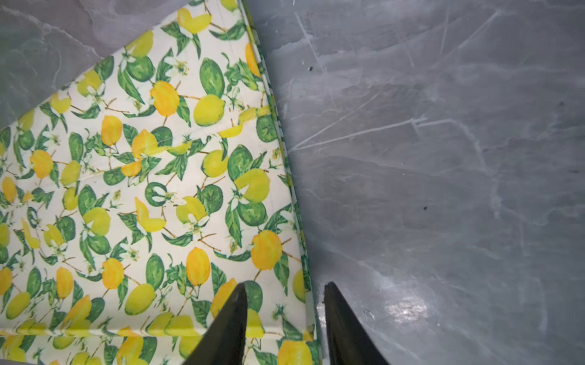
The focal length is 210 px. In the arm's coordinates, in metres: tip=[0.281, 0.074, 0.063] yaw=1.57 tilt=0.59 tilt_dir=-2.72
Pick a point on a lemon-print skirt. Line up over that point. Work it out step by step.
Lemon-print skirt: pixel (149, 206)
Spot straight below the gripper: (298, 266)
Gap right in the image ≈ -0.120 m
Gap up in the image ≈ 0.034 m
Image right, in the arm's axes = (cos(yaw), sin(yaw)) = (cos(1.57), sin(1.57)) = (0.001, 1.000)
Image up, in the arm's axes = (-sin(yaw), cos(yaw)) = (-1.000, 0.001)
Move = gap right · image right + gap up · image up = -0.120 · (0.001, 1.000) + 0.034 · (-1.000, 0.001) = (-0.034, -0.120) m
Goal = tip + move = (0.281, 0.074) + (-0.034, -0.120) = (0.247, -0.046) m
Distance to move = √((-0.034)² + (-0.120)²) = 0.125 m
Already lined up (within 0.02 m)? 0.125 ≥ 0.02, so no
